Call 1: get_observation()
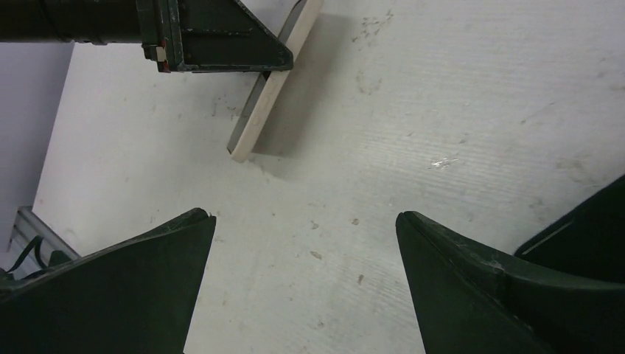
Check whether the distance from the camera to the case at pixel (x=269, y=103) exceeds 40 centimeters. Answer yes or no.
No
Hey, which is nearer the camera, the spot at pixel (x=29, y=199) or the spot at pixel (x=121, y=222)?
The spot at pixel (x=121, y=222)
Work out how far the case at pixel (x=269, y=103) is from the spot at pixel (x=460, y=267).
18.6 centimeters
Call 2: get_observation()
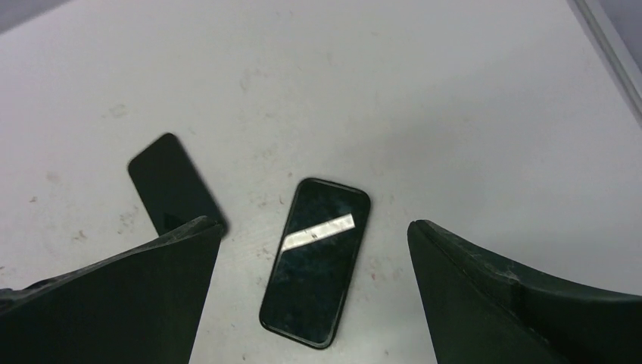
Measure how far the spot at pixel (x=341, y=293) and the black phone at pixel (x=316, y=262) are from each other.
3.6 centimeters
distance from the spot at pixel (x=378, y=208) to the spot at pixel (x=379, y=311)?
9.4 centimeters
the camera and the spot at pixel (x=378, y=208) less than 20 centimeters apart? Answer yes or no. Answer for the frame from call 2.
No
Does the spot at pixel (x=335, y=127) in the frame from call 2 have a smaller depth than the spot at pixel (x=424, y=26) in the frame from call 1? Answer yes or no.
No
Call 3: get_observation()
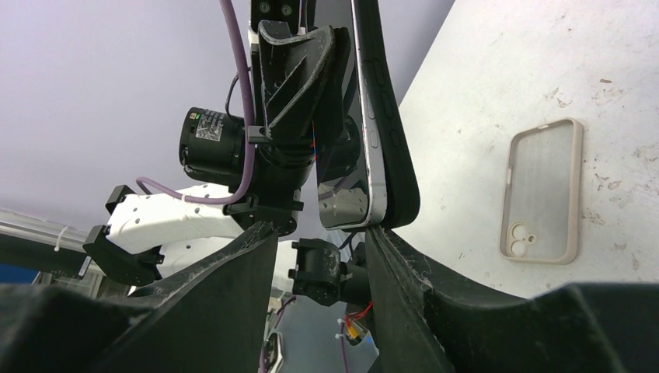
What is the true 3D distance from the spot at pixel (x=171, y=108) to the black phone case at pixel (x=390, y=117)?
63.5 centimeters
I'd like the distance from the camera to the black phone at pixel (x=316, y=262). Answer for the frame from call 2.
31.0 centimeters
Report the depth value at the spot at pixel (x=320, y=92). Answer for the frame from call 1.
28.2 centimeters
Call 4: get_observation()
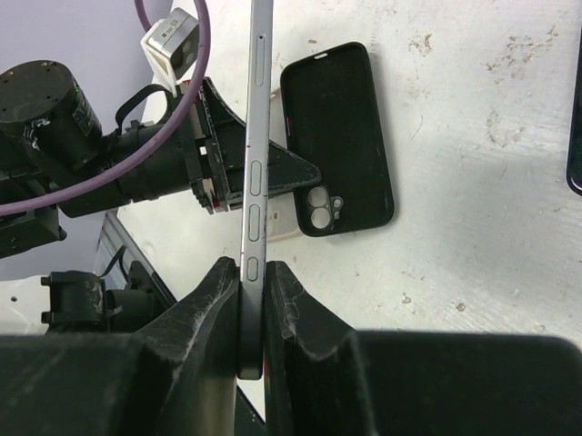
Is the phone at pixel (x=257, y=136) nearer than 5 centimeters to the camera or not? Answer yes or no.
No
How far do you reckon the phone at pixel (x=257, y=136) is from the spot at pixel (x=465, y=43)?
21.3 centimeters
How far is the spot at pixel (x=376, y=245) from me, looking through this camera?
30.4 centimeters
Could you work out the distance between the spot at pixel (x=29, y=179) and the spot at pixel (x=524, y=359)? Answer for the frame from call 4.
30.4 centimeters
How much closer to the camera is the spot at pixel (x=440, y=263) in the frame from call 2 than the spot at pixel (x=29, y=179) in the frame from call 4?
14.8 centimeters
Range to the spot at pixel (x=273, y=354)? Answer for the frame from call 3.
82.9 centimeters
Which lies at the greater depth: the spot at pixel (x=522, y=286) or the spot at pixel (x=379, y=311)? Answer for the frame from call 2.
The spot at pixel (x=379, y=311)
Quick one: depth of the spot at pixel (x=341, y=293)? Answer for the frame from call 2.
29.9 centimeters
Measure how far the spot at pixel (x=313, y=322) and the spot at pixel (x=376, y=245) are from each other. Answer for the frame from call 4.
22.7 centimeters
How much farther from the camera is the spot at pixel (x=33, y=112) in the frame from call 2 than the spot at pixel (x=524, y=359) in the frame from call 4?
41.6 centimeters
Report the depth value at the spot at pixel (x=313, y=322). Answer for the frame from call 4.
8.6 centimeters
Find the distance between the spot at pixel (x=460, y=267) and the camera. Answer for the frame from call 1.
9.0 centimeters
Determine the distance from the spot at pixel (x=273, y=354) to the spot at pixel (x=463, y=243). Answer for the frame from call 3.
61.2 centimeters
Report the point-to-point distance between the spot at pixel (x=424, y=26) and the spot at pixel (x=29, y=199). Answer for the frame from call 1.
75.4 centimeters
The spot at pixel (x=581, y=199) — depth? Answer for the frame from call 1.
18.0 centimeters
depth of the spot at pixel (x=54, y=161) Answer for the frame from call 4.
24.4 centimeters
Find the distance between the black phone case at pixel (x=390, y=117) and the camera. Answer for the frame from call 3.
13.1 centimeters
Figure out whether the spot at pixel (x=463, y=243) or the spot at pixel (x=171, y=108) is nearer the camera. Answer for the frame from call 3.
The spot at pixel (x=463, y=243)
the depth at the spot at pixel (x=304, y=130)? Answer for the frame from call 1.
28.6 centimeters
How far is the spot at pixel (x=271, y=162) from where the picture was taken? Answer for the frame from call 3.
29.2 centimeters
